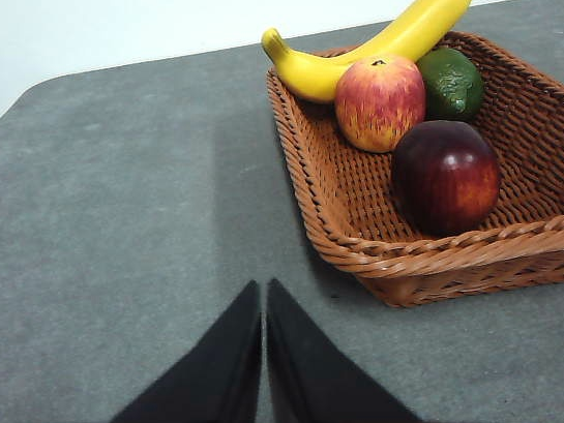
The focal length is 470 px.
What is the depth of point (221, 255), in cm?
31.6
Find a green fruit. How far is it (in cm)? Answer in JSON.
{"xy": [453, 81], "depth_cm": 36.8}
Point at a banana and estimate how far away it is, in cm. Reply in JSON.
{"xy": [310, 76], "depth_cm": 39.2}
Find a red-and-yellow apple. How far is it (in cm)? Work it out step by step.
Pixel: (379, 92)
Endpoints: (379, 56), (379, 151)
Span in pixels = 151 - 56 = 95 px
Real span ~ 7.3 cm
Distance = focal length * real span / span in pixels = 470 * 7.3 / 95 = 36.1 cm
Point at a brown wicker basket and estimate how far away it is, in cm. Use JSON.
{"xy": [531, 242], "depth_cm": 20.4}
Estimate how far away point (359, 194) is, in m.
0.337
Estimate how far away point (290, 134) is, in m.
0.314
